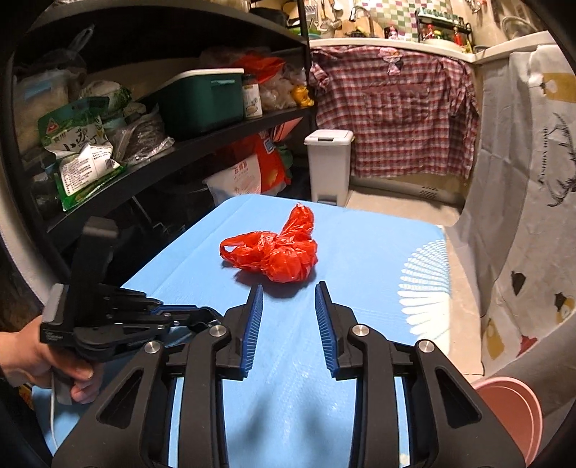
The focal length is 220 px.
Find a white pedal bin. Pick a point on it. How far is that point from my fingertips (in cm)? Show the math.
Where the fingertips would meet: at (289, 297), depth ≈ 12.9 cm
White pedal bin: at (329, 166), depth ≈ 90.7 cm
Ahead = object depth − fingertip depth = 90.7 − 12.9 = 77.8 cm
Right of the fingertips ≈ 17.9 cm
Down from the fingertips ≈ -33.8 cm
Total distance = √(ahead² + right² + down²) = √(77.8² + 17.9² + (-33.8)²) = 86.7 cm
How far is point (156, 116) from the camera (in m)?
0.38
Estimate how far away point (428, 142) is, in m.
0.81
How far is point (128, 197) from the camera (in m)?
0.30
